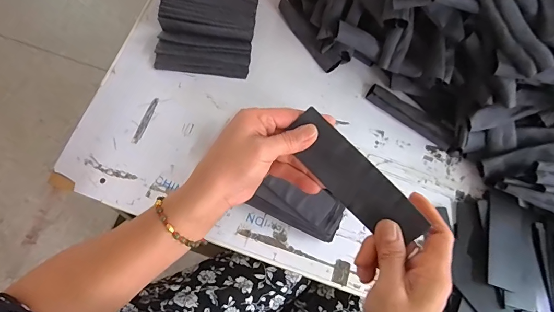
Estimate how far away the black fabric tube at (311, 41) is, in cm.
61.3
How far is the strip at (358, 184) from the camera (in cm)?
33.0
